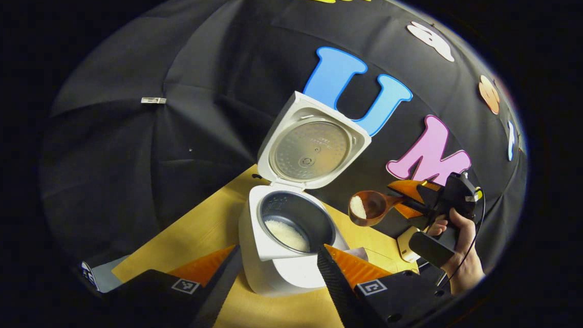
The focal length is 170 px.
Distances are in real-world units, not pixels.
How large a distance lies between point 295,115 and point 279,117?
0.116 feet

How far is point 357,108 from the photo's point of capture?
47.2 cm

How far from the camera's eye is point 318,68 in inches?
17.01

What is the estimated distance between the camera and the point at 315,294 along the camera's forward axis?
0.30 m

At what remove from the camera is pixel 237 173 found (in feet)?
2.69

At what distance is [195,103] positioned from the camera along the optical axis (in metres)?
0.52

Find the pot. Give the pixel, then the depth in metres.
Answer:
(286,232), 0.422 metres

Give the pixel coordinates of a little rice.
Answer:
(358, 208)

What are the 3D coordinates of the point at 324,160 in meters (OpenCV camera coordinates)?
(0.084, -0.011, 0.412)

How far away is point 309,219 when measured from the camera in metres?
0.44

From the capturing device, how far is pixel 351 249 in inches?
12.03

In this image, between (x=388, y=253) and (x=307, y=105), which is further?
(x=388, y=253)

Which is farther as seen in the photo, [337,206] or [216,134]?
[337,206]

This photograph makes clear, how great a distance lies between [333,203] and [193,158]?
700 mm

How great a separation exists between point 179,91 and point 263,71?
31.9cm

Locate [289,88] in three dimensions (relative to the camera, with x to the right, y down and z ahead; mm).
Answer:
(-3, -286, 492)

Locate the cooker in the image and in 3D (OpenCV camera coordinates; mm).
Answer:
(282,254), at (-14, 172, 239)

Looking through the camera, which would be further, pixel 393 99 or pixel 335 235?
pixel 393 99

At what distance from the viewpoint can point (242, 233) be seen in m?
0.32

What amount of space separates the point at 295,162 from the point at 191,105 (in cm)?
48.6
